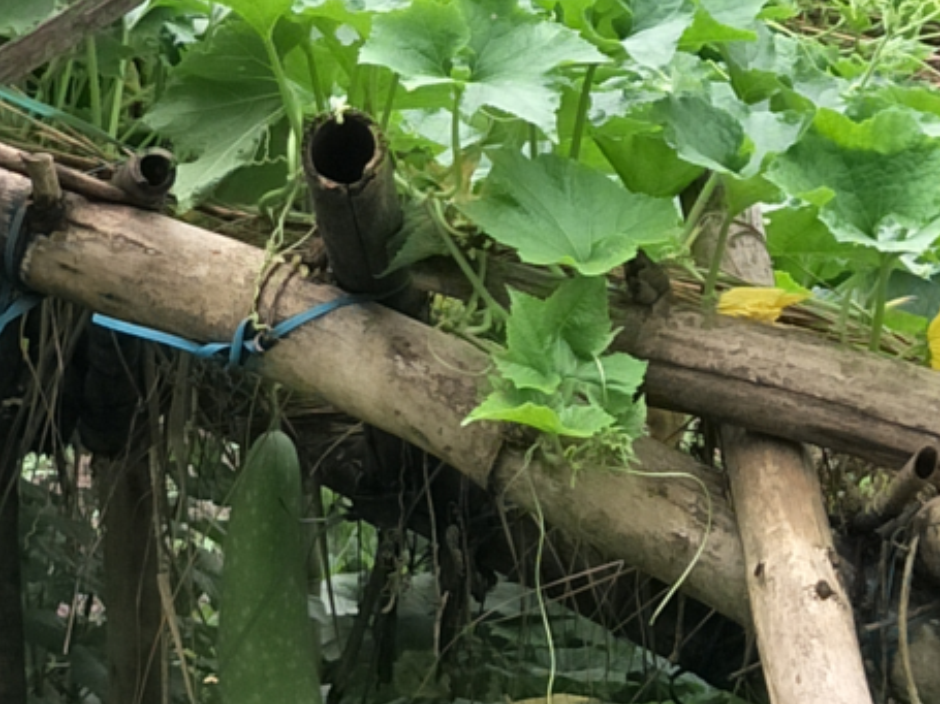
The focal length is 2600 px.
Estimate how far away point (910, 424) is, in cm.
173.2
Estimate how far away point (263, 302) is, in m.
1.921
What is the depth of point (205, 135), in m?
2.016
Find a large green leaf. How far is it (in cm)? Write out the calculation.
Pixel: (569, 213)
Edge pixels: (463, 205), (676, 236)
Size in pixels = √((676 − 463)² + (236 − 205)²) = 215 px
Real size ≈ 14.6 cm
Distance from the camera = focal length × real size ÷ size in pixels = 2600 × 14.6 ÷ 215 = 176.6 cm
